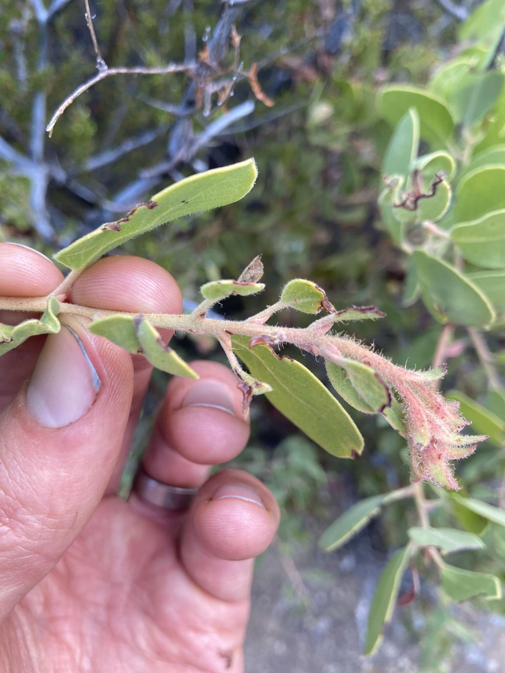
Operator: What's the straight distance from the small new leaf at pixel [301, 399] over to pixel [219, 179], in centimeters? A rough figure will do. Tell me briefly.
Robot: About 4 cm, straight-line.
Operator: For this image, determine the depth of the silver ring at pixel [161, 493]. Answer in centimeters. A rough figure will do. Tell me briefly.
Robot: The camera is 17 cm from the silver ring at pixel [161, 493].
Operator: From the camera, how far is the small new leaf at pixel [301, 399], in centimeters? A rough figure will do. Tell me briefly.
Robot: Around 10 cm.
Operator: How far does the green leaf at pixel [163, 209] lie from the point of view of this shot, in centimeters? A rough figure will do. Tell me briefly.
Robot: The depth is 9 cm.
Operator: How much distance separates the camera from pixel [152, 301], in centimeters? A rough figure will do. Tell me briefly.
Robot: The camera is 12 cm from pixel [152, 301].
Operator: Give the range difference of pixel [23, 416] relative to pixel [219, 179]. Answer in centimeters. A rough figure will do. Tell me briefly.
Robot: Around 2 cm deeper.
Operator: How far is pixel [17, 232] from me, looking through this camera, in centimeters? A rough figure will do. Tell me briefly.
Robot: 15 cm or so.
